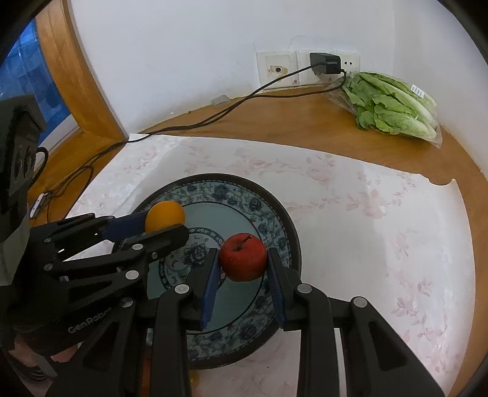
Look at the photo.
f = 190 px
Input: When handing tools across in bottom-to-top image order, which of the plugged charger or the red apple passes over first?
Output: the red apple
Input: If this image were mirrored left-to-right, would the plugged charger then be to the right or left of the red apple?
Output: left
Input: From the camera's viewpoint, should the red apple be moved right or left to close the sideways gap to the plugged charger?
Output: right
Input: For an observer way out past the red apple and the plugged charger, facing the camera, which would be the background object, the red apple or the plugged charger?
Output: the red apple
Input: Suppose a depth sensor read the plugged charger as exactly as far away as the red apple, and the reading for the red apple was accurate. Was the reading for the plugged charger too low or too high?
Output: too low
